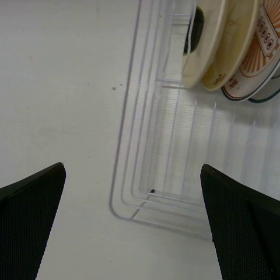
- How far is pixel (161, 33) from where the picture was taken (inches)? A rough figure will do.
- It's about 16 inches away.
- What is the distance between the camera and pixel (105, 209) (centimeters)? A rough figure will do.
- It's about 43 centimeters away.
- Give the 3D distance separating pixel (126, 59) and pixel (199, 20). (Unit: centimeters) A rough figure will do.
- Around 14 centimeters.
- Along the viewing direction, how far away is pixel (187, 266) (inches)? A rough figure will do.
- Estimated at 15 inches.
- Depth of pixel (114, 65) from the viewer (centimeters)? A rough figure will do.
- Looks like 44 centimeters.
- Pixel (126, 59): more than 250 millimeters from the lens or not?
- Yep.
